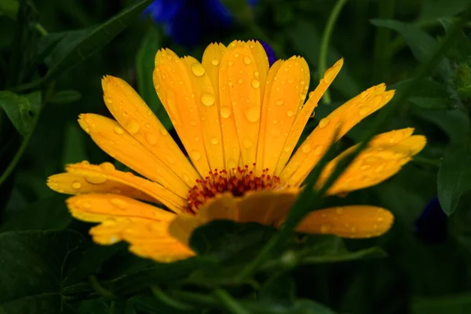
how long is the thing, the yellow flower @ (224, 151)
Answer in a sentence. Physically, the yellow flower @ (224, 151) is about 0.061 m in length.
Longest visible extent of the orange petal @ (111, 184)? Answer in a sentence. Tip to tip, the orange petal @ (111, 184) measures about 0.021 m.
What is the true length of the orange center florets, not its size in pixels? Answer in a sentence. Physically, the orange center florets is about 0.016 m in length.
